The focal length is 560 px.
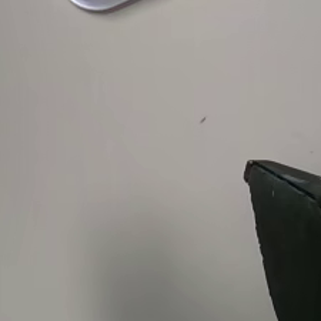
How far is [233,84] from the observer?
0.212 m

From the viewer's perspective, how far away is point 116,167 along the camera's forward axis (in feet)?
0.693

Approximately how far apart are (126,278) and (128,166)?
4.1cm

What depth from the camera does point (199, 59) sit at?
0.214 metres

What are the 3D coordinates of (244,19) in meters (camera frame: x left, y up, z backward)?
(-0.030, 0.052, -0.215)

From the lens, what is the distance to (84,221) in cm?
21.0

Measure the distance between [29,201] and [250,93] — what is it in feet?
0.298

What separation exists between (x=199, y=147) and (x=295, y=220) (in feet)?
0.342

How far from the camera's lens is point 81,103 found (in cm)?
21.5

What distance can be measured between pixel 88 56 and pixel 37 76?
22 mm

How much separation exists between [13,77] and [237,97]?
86mm

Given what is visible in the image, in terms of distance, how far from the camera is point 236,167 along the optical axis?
20.9 centimetres

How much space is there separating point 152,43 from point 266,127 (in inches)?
2.05

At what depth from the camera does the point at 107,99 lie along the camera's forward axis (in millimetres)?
215

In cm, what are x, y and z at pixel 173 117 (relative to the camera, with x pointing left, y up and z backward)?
(-0.4, 1.6, -21.2)

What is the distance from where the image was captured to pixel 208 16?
0.216m

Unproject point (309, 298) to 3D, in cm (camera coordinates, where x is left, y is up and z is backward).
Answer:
(-2.5, -2.4, -10.3)

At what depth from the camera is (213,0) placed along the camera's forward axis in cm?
21.7
